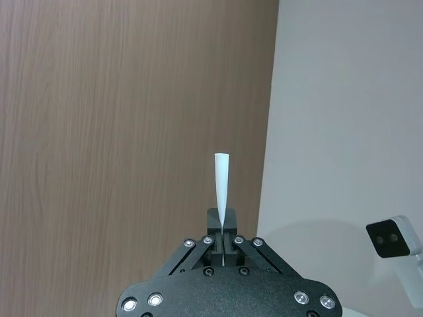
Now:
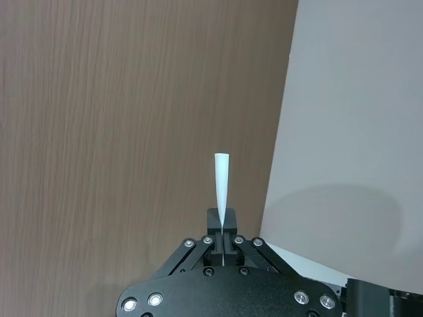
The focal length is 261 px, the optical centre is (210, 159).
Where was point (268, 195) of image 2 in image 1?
[259, 230]
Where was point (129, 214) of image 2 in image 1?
[137, 264]
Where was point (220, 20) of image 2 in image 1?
[206, 94]
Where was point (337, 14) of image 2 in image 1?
[305, 74]
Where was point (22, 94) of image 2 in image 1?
[57, 185]
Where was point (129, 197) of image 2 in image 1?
[137, 250]
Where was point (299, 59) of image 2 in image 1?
[277, 111]
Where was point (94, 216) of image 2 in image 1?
[109, 270]
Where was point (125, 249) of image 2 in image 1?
hidden
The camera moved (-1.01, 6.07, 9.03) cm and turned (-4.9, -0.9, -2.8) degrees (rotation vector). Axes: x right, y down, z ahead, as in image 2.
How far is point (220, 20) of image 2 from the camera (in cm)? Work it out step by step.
In image 1: (206, 94)
Lens distortion: small
Without the rotation = (206, 94) rotated by (4.9, 0.9, 2.8) degrees = (214, 70)
Parallax in y = 70 - 20 = 50 px
Pixels from centre = 70 - 159 = -89 px
Depth = (focal length * move down - pixels from centre * move ahead) / parallax = (261 * 6.07 - (-89) * 9.03) / 50 = (1584.27 - (-803.67)) / 50 = 2387.94 / 50 = 47.8 cm
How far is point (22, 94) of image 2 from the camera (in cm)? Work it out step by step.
In image 1: (57, 185)
Lens distortion: small
Without the rotation = (57, 185) rotated by (4.9, 0.9, 2.8) degrees = (62, 155)
Parallax in y = 155 - 94 = 61 px
Pixels from centre = 155 - 159 = -4 px
Depth = (focal length * move down - pixels from centre * move ahead) / parallax = (261 * 6.07 - (-4) * 9.03) / 61 = (1584.27 - (-36.12)) / 61 = 1620.39 / 61 = 26.6 cm
